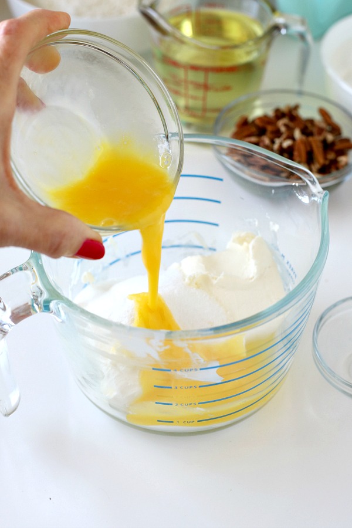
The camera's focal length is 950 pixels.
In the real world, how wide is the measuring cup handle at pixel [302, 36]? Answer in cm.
2.8 centimetres
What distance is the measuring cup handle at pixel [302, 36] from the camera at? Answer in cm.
89.0 centimetres
